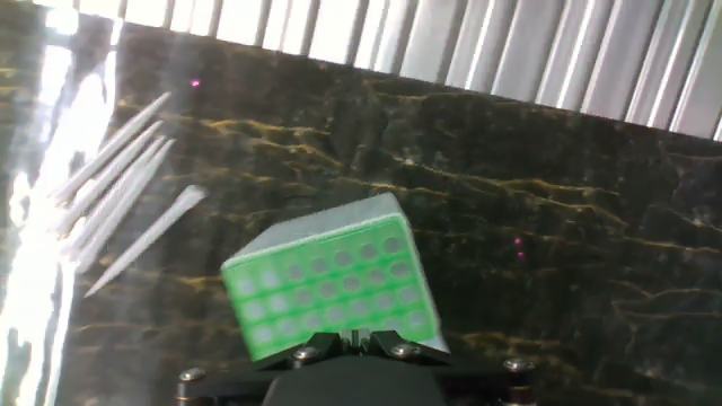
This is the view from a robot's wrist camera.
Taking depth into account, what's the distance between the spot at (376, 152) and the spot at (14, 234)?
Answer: Approximately 0.34m.
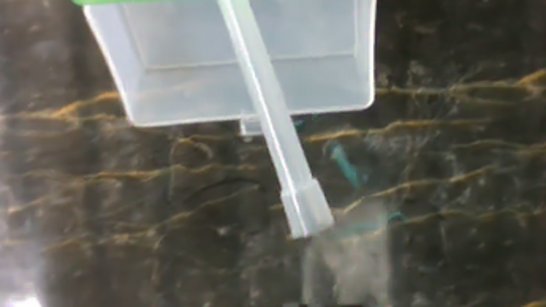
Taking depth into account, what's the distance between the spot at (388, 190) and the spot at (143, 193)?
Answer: Approximately 0.14m.
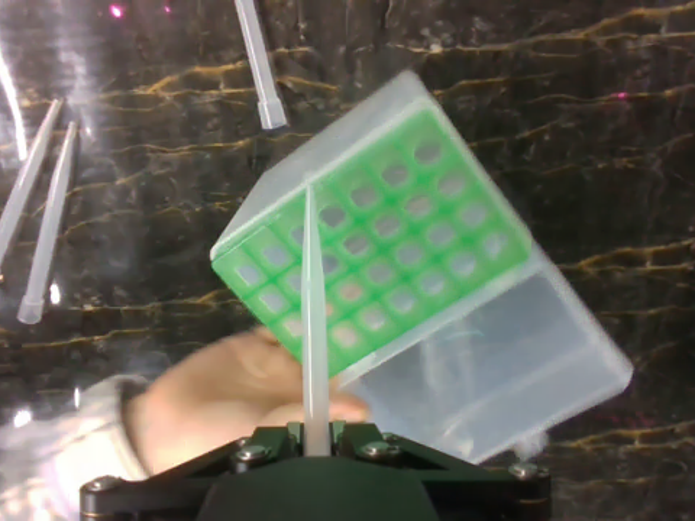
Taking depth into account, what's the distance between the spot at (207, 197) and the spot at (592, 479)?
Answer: Approximately 0.36m.
